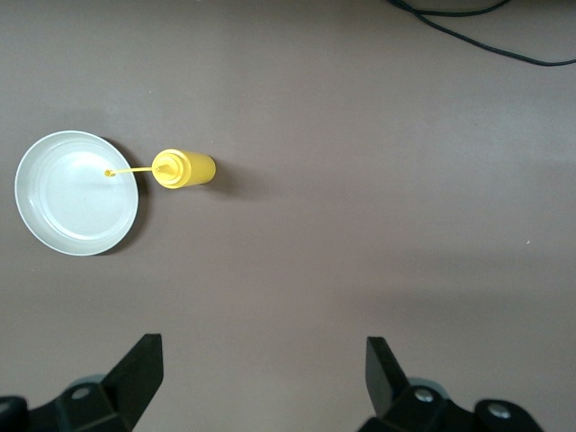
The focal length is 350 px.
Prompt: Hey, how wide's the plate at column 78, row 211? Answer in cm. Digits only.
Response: 19.9

